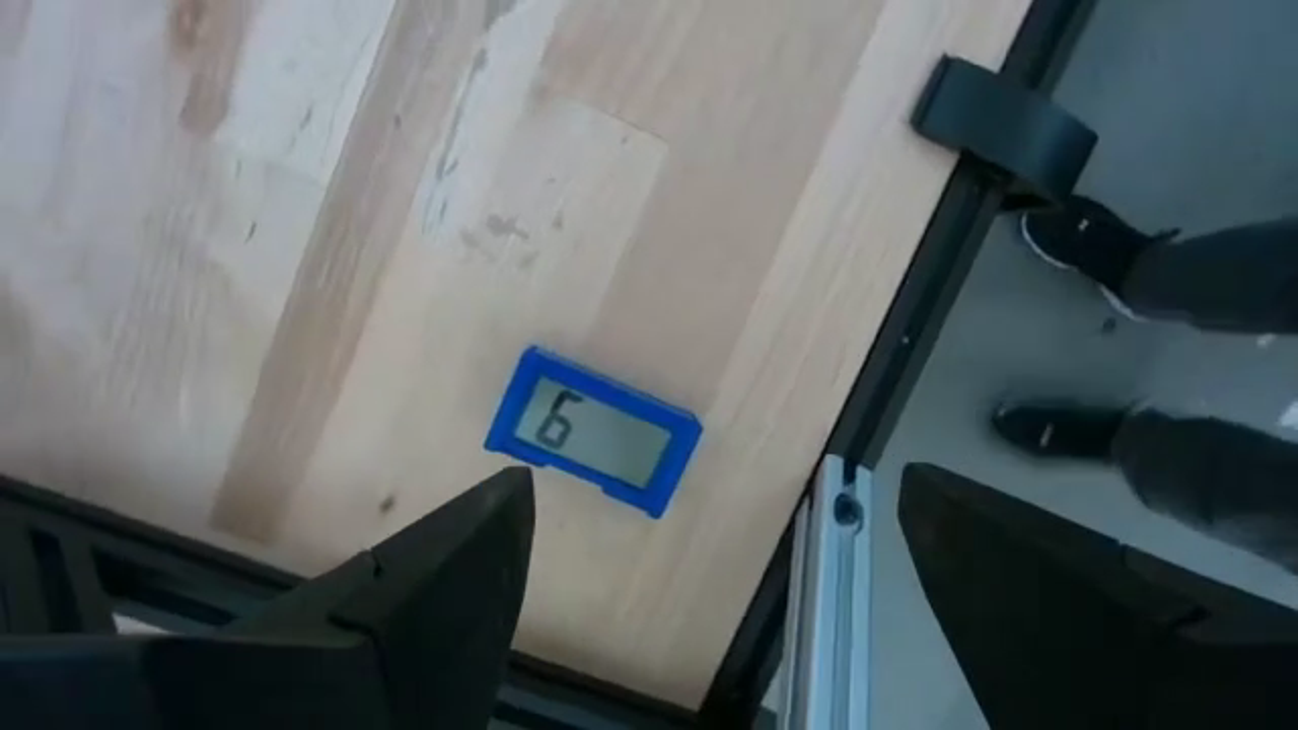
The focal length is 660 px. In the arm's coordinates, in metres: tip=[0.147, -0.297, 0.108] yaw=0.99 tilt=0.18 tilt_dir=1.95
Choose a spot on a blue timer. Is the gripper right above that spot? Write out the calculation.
Blue timer: pixel (579, 424)
Spot straight below the gripper: (650, 362)
Offset right in the picture ≈ -0.025 m
Offset up in the picture ≈ -0.017 m
Picture right, in the arm's axes = (cos(yaw), sin(yaw)) = (cos(0.99), sin(0.99)) = (0.549, 0.836)
Picture up, in the arm's axes = (-sin(yaw), cos(yaw)) = (-0.836, 0.549)
Move = offset right × picture right + offset up × picture up = -0.025 × (0.549, 0.836) + (-0.017) × (-0.836, 0.549) = (0.000, -0.030) m
Target = tip + move = (0.147, -0.297) + (0.000, -0.030) = (0.147, -0.327) m
Distance to move = √(0.000² + (-0.030)²) = 0.030 m
Lined up (within 0.02 m)? 0.030 ≥ 0.02, so no
